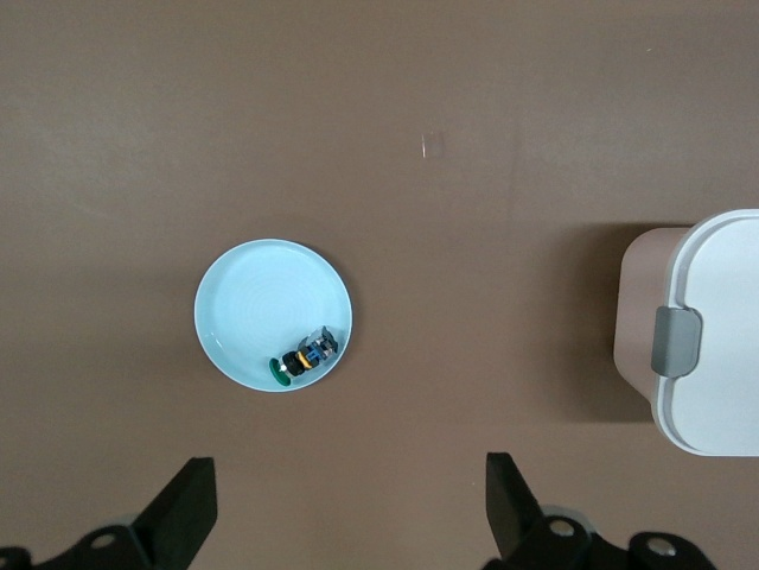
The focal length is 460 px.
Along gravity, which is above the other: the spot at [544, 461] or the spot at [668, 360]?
the spot at [668, 360]
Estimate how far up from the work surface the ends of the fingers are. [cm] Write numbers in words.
forty centimetres
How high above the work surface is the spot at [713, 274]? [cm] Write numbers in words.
fifteen centimetres
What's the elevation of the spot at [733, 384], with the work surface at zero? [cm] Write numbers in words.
fifteen centimetres
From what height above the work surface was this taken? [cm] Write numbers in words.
fifty-five centimetres
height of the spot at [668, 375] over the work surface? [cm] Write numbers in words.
fifteen centimetres
